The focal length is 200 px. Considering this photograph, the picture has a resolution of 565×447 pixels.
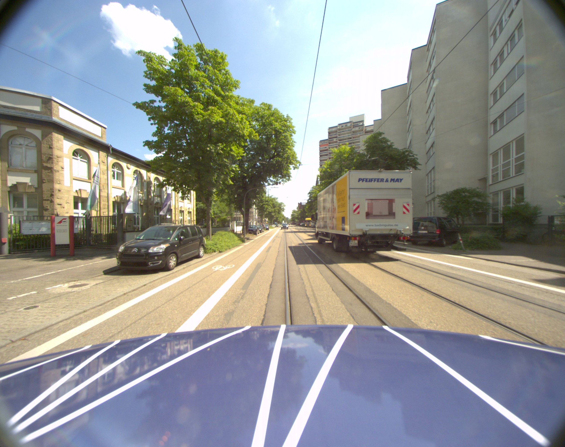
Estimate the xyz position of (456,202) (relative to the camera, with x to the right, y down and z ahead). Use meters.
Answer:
(15.77, -2.08, 18.11)

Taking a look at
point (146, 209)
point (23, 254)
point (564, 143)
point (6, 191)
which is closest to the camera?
point (23, 254)

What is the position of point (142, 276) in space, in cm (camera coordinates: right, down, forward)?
(-481, 173, 674)

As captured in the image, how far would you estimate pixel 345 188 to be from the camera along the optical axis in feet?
26.9

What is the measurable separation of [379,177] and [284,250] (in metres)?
6.82

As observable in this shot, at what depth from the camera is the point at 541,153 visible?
1386cm

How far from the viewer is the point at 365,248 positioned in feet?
22.7

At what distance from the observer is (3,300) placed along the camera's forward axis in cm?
452

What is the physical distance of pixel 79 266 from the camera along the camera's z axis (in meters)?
7.69

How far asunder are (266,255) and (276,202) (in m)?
65.5

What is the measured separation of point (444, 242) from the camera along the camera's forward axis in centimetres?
1269

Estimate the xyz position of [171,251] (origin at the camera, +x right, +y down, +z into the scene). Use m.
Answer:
(-4.00, 0.90, 7.10)

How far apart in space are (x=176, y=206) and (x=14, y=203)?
14890 mm

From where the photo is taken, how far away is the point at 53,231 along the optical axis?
10.4 meters

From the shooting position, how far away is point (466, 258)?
930 cm

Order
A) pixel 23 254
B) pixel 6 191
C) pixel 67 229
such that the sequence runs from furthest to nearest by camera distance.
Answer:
1. pixel 6 191
2. pixel 23 254
3. pixel 67 229

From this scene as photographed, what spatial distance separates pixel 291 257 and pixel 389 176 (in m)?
5.30

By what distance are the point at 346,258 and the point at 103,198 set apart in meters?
19.4

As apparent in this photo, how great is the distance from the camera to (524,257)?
8.81 meters

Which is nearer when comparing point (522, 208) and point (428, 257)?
point (428, 257)

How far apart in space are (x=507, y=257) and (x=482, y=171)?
17051 millimetres

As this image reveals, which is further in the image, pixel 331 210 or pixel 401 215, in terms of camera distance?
pixel 331 210

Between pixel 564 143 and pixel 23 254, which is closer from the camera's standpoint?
pixel 23 254
